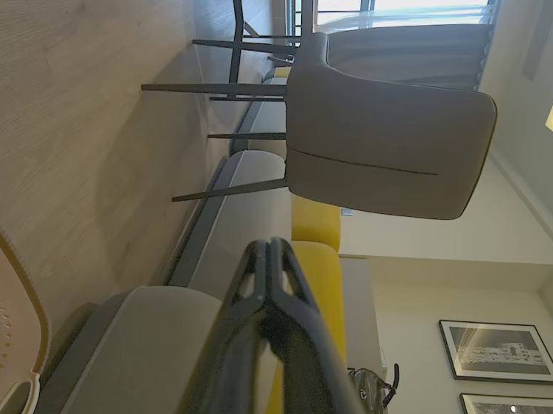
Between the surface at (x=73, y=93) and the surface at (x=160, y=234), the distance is 0.54 m.
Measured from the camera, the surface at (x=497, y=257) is 2.56 m away.
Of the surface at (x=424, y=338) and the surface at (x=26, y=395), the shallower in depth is the surface at (x=26, y=395).
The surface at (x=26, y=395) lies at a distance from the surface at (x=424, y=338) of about 2.42 m.
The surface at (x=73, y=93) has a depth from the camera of 0.72 m.
